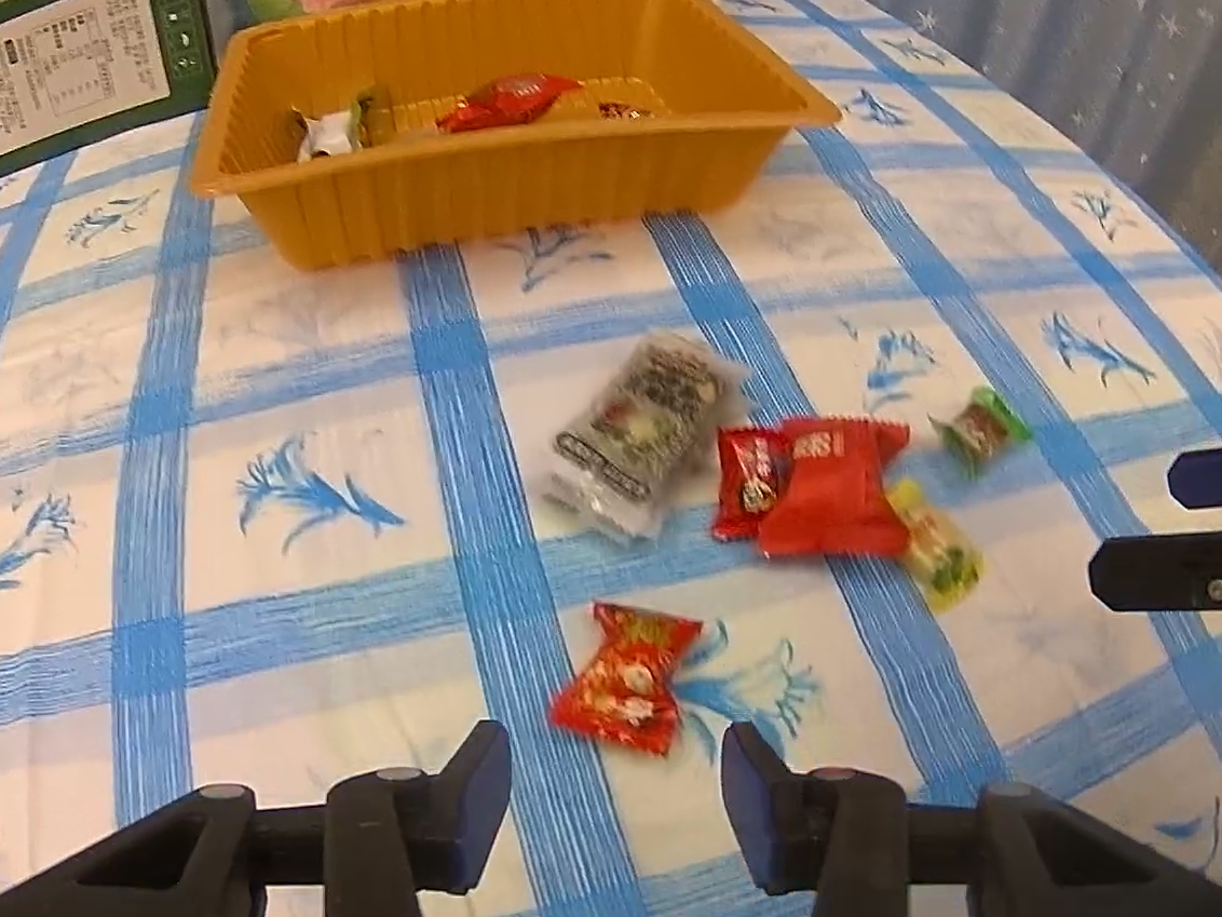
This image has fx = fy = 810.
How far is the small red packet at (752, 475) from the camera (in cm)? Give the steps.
Physical span ≈ 3.8 cm
Opposite edges: (749, 539), (756, 425)
Span in the image = √((756 − 749)² + (539 − 425)²) = 114 px
Distance = focal length × physical span / span in the image = 810 × 3.8 / 114 = 27.0 cm
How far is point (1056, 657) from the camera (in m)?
0.244
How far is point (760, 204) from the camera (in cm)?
37.6
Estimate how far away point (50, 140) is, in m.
0.391
